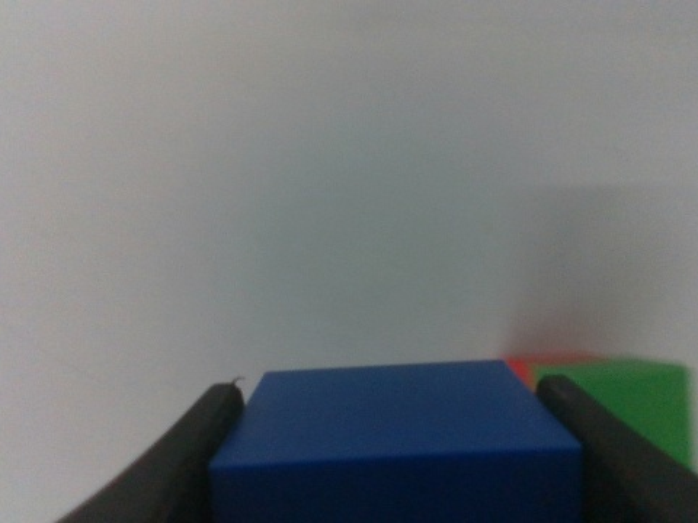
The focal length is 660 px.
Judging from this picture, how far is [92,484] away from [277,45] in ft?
0.809

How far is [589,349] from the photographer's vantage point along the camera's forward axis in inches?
14.27

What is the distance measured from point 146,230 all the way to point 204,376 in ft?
0.267

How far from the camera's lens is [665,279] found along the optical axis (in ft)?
1.211

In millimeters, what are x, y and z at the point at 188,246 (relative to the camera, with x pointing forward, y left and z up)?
(343, 83, 8)

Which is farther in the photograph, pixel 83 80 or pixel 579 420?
pixel 83 80

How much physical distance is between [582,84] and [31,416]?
13.43 inches

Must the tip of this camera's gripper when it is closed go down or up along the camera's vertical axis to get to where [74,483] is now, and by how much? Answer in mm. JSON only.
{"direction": "down", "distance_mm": 81}

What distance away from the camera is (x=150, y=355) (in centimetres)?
33.9

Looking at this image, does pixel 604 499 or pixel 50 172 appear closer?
pixel 604 499

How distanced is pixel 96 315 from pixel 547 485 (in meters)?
0.280

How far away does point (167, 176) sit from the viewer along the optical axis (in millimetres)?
344

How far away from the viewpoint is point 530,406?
120mm

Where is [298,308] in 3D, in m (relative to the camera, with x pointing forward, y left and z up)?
(0.350, 0.027, -0.025)

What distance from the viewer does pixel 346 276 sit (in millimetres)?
352

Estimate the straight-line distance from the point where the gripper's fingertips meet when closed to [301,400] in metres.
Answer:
0.025

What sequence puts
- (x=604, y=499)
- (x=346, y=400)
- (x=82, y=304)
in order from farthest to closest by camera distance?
(x=82, y=304) → (x=346, y=400) → (x=604, y=499)

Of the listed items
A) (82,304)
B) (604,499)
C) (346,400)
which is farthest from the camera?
(82,304)

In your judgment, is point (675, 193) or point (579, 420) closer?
point (579, 420)

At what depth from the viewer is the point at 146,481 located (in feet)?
0.281

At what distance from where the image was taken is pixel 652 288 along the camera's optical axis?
1.207 ft

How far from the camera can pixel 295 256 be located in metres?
0.350

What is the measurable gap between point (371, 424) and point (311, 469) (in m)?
0.020

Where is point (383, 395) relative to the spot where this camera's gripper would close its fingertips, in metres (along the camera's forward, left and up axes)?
(0.015, 0.001, 0.004)

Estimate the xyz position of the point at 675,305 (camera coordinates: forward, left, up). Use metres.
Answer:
(0.369, -0.185, -0.025)

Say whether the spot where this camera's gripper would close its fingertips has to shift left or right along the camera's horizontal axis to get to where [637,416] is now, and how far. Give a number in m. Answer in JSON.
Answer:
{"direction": "right", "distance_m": 0.112}

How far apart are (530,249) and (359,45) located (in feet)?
0.477
